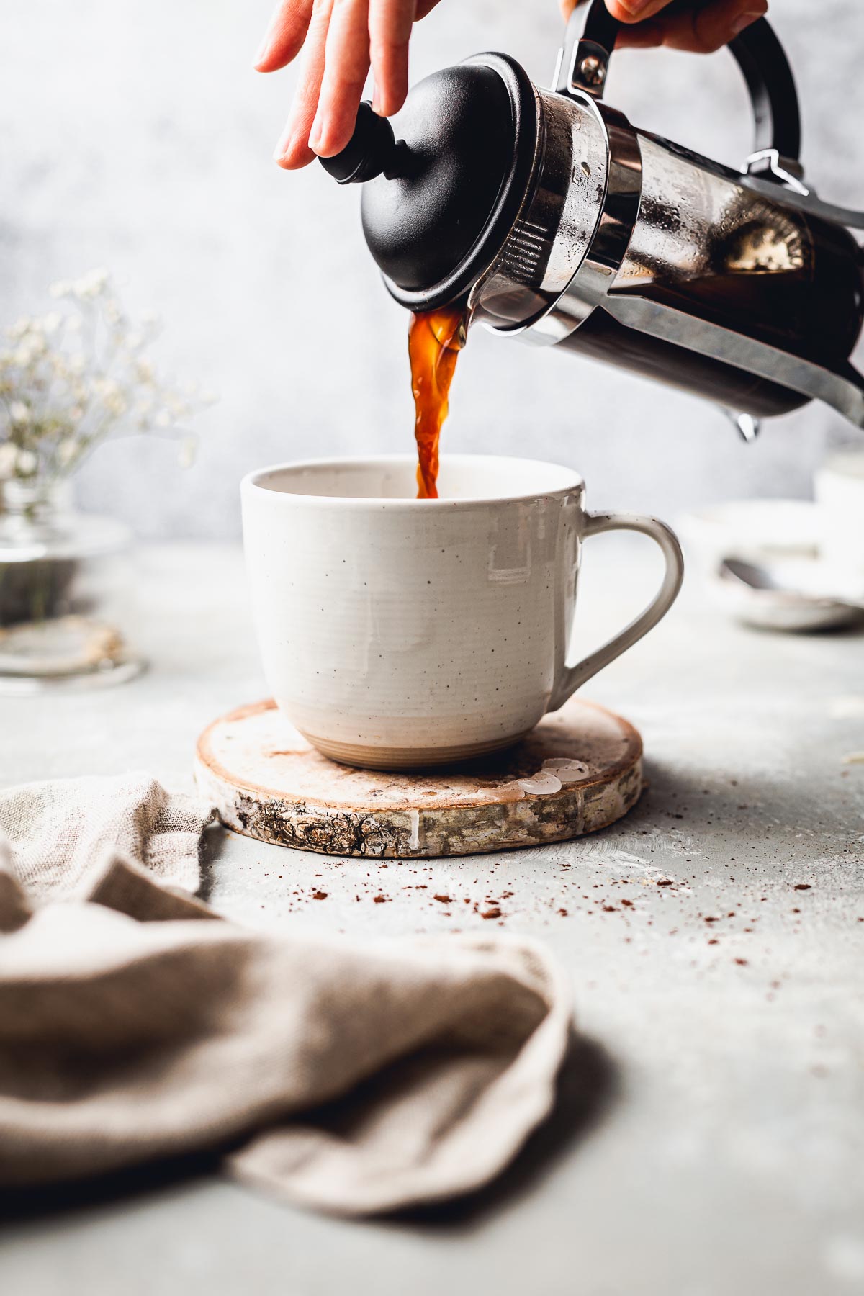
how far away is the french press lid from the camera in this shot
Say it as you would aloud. Four hundred sixty-six millimetres.
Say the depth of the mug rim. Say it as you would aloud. Four hundred seventy-three millimetres.
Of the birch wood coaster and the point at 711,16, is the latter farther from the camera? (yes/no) Yes.
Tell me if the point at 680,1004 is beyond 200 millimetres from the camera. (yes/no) Yes.
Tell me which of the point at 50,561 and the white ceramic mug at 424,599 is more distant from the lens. The point at 50,561.
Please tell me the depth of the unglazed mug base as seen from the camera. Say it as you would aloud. Five hundred one millimetres.
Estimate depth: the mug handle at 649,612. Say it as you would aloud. Five hundred thirty-two millimetres.
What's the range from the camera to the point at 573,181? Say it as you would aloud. Four hundred eighty-eight millimetres.
